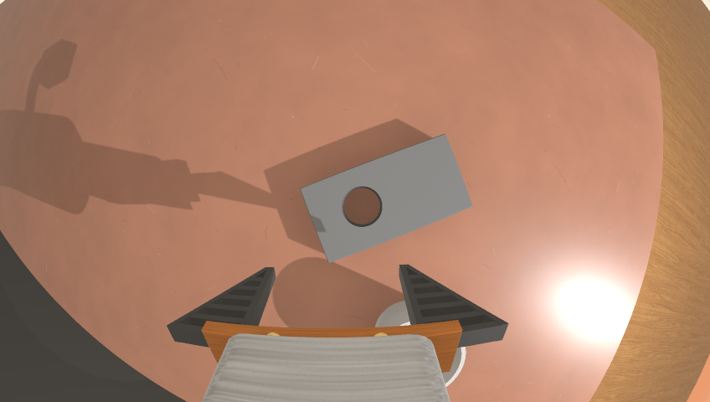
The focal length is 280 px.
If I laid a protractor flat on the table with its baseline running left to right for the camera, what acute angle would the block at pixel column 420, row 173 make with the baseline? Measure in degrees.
21
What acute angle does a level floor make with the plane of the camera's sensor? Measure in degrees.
1
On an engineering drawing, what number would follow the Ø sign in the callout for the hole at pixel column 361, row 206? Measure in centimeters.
2.4
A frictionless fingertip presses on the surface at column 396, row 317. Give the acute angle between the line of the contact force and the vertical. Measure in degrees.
85
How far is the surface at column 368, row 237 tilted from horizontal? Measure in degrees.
0
